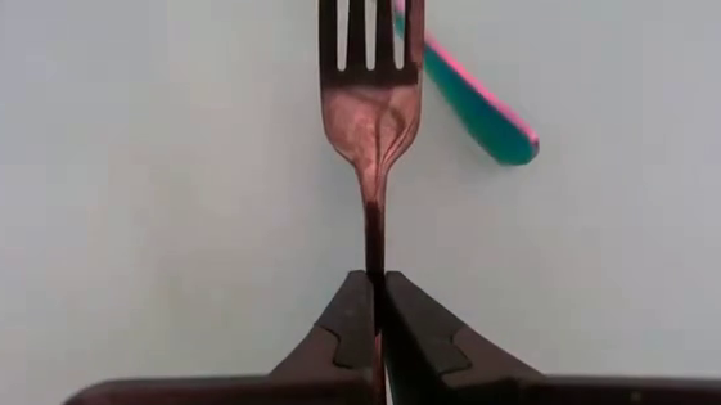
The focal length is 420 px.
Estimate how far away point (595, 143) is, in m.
0.151
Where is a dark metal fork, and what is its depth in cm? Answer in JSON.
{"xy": [372, 129], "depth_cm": 10.5}
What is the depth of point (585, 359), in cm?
14.3
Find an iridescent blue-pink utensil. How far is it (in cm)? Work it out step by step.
Location: (476, 108)
Edge pixels: (459, 116), (485, 90)
Apparent size = sqrt((485 - 459)**2 + (116 - 90)**2) = 37 px
Actual size ~ 1.2 cm
Distance from the camera = focal length * actual size / apparent size = 420 * 1.2 / 37 = 13.6 cm
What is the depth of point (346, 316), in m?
0.079
